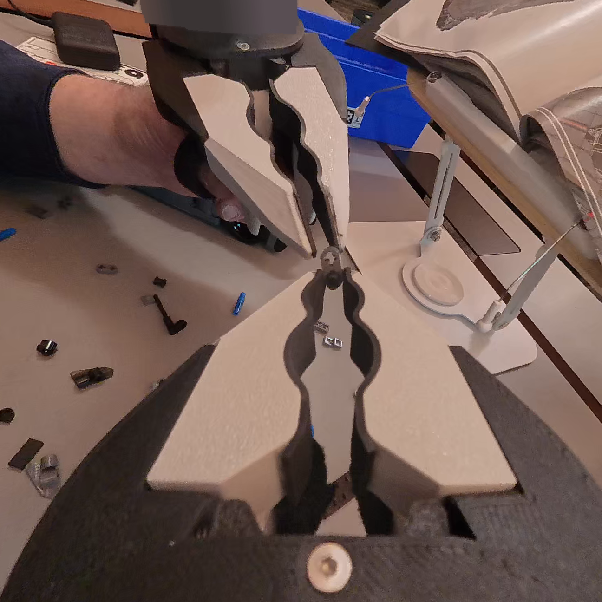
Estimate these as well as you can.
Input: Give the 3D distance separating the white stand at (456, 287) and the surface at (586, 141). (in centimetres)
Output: Approximately 22.0 centimetres.
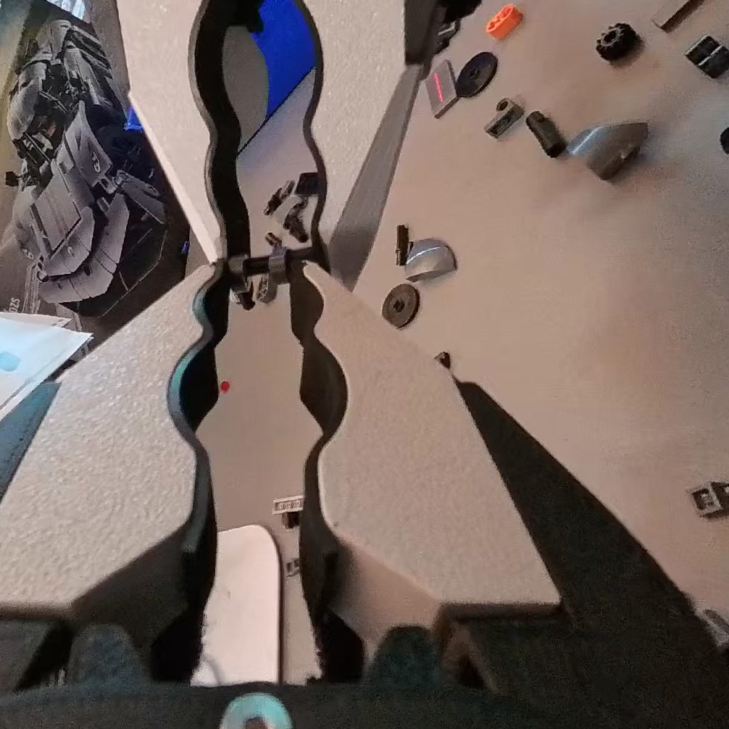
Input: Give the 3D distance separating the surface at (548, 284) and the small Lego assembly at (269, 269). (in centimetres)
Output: Approximately 14.3 centimetres.
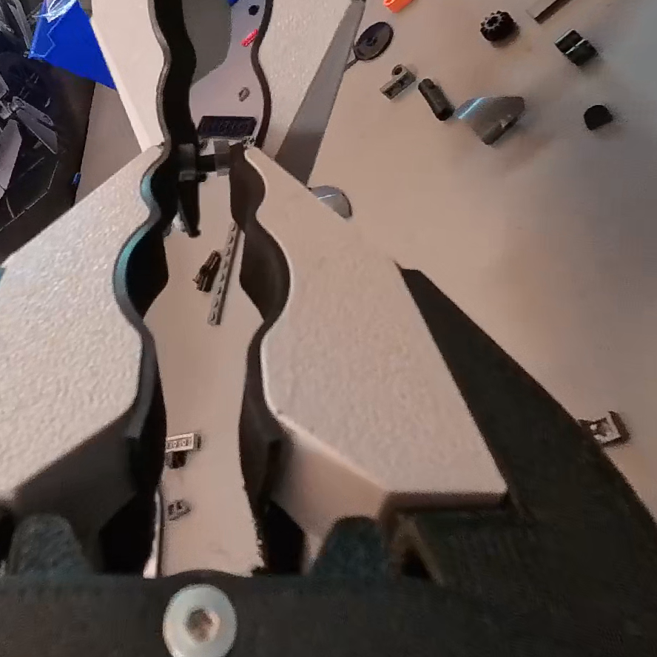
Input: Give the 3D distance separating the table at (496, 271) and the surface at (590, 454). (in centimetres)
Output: Approximately 17.6 centimetres.
